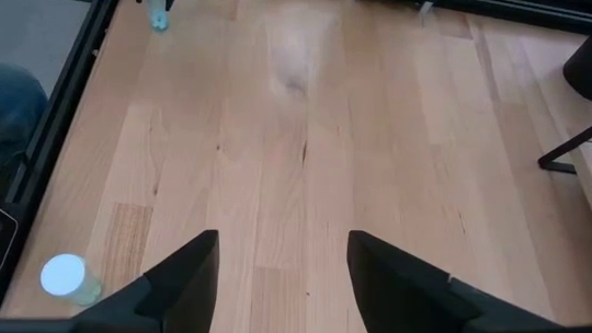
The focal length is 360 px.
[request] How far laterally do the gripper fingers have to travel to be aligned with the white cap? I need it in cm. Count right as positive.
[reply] -13.1
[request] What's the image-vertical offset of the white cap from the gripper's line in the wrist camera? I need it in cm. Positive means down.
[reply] +7.7
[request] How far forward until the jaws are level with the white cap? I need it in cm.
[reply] 10.0
